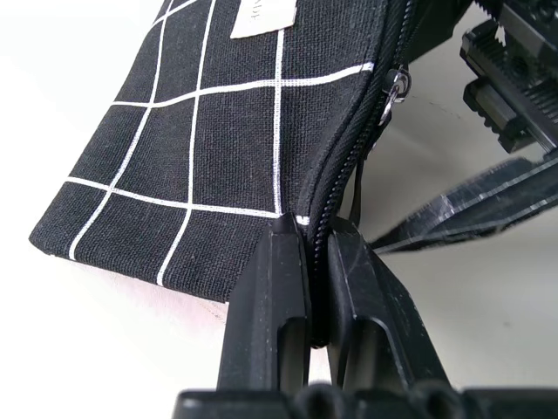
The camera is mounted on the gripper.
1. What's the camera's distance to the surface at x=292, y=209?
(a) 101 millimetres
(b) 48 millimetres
a
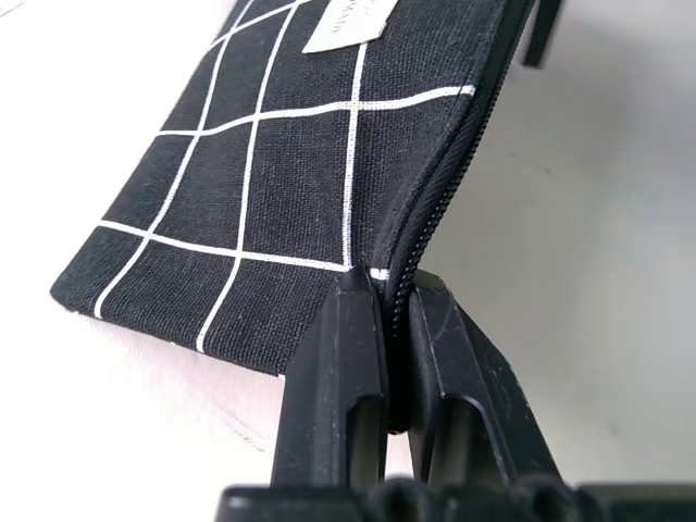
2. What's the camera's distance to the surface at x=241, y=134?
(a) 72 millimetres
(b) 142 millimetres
b
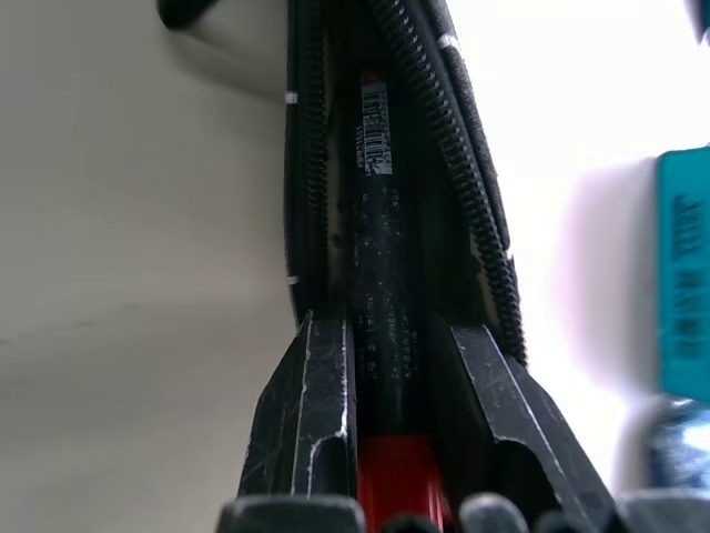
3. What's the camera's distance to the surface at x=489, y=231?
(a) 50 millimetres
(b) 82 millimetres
b
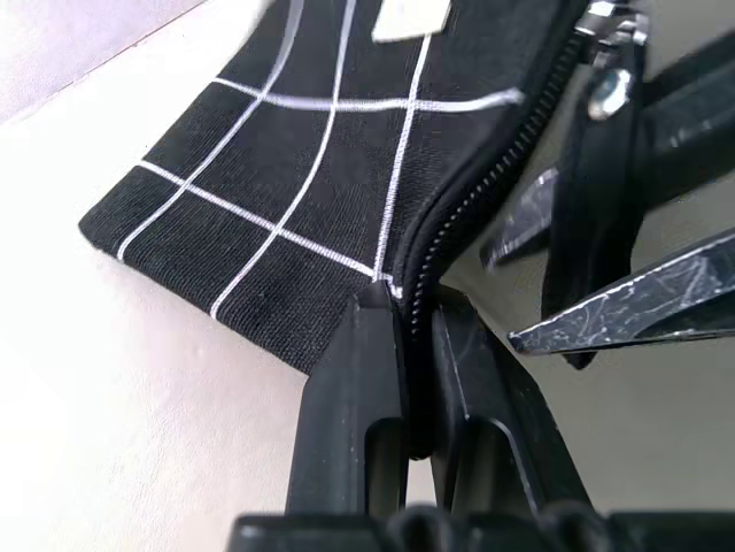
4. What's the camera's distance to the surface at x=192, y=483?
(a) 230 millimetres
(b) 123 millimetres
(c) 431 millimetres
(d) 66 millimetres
b
